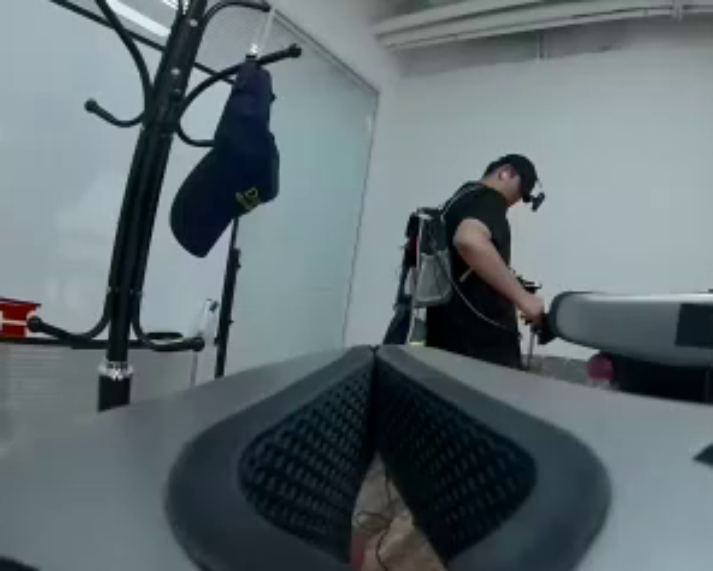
**Find out if the surface at (x=557, y=34) is farther than 0.9 metres from the camera
(Y/N)**
Y

**Is the surface at (x=470, y=90) nearer to the camera than the cap located at (x=230, y=165), or the other way round?**
cap located at (x=230, y=165)

